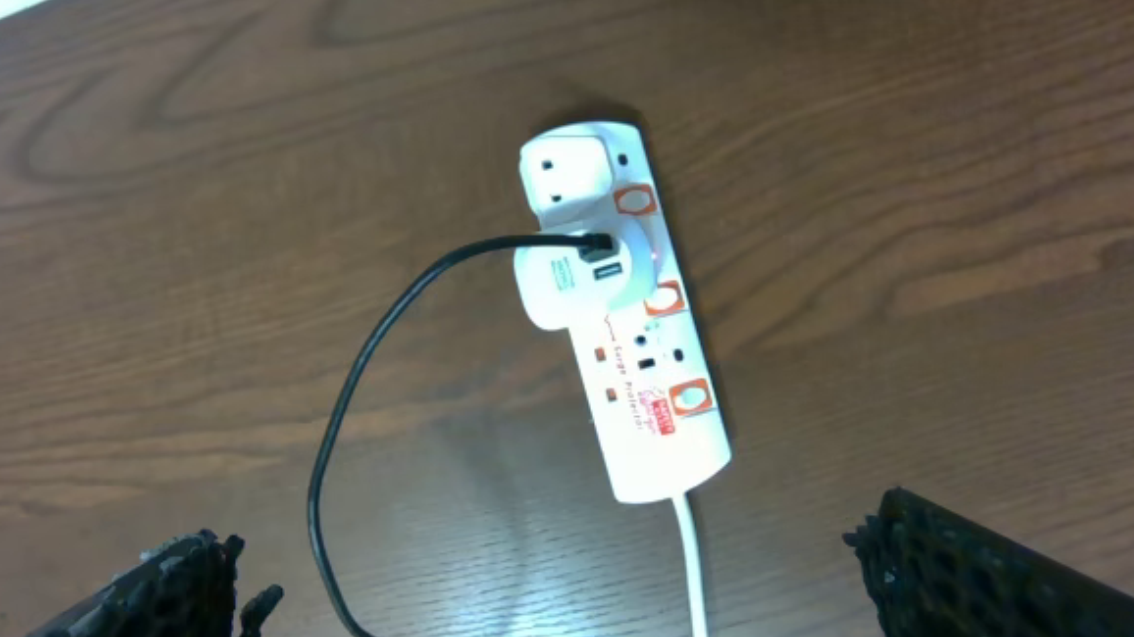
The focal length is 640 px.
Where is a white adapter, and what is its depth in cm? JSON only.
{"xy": [613, 296], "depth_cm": 30.8}
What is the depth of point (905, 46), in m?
0.338
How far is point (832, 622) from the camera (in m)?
0.342
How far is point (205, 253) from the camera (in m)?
0.416
